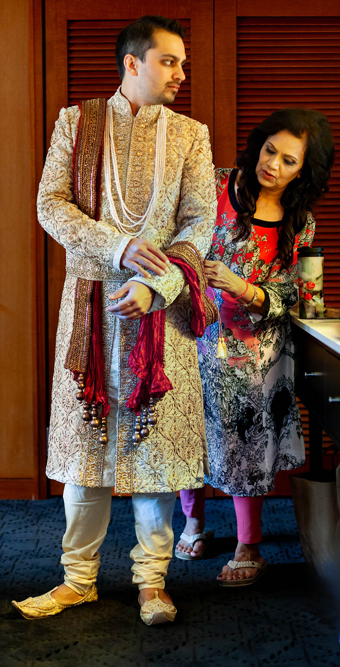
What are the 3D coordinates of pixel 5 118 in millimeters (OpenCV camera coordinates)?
(-617, -805, 2572)

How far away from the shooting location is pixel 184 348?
1.74m

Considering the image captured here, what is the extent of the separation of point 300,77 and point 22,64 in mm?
1032

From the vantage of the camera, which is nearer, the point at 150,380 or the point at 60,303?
the point at 150,380

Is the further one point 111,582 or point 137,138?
point 111,582

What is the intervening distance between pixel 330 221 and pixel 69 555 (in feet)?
5.16

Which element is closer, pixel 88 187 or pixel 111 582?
pixel 88 187

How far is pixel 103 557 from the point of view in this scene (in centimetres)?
219

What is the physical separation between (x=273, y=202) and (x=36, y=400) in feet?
4.05

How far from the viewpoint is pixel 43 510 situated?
2.61 meters

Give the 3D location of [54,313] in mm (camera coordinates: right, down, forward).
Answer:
(-449, -78, 2664)

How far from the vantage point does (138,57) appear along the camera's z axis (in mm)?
1622

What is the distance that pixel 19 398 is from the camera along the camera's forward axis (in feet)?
8.82

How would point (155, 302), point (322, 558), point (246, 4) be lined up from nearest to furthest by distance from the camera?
point (155, 302) → point (322, 558) → point (246, 4)

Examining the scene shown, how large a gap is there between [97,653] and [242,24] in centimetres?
215

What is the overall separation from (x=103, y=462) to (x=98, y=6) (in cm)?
172

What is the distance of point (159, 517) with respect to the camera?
5.82 feet

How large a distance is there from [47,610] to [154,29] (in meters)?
1.48

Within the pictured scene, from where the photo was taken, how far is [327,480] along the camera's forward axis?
6.26 feet

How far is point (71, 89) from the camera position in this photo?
2.56 metres

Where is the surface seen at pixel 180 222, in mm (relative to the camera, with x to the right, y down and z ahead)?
(27, -279, 1733)

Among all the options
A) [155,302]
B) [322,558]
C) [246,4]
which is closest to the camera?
[155,302]

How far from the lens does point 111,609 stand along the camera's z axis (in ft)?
6.07
